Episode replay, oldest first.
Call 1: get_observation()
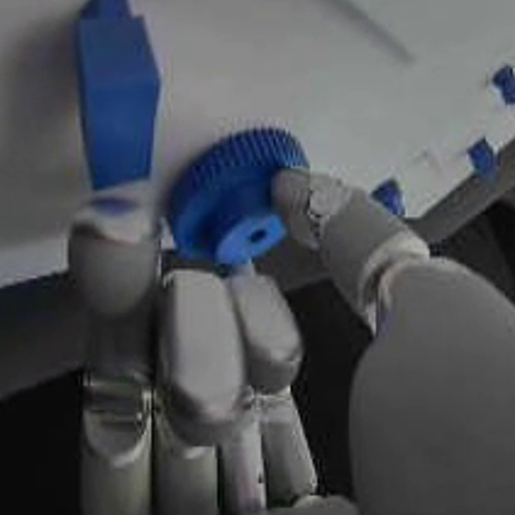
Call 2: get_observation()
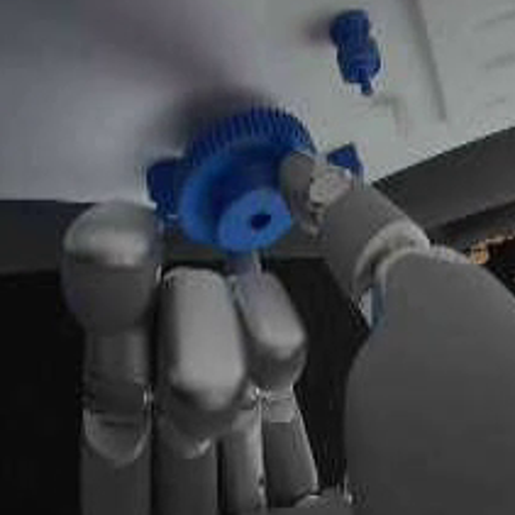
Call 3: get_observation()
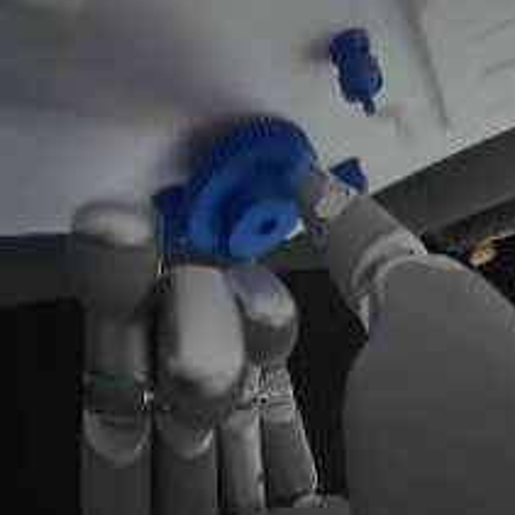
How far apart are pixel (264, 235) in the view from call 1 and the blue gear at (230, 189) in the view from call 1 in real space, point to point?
About 2.5 centimeters

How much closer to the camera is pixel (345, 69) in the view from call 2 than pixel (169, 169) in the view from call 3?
4.2 centimeters

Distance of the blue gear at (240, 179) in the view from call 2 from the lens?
About 12.4 centimeters

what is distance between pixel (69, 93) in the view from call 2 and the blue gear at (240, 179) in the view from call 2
About 6.4 centimeters

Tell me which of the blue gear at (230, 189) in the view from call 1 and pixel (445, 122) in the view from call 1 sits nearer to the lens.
The blue gear at (230, 189) in the view from call 1

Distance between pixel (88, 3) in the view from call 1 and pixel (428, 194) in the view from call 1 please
About 30.0 centimeters

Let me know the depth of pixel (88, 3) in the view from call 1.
About 5.6 centimeters

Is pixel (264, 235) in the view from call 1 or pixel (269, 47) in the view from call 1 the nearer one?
Pixel (269, 47) in the view from call 1

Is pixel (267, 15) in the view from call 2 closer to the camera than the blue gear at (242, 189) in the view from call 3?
Yep

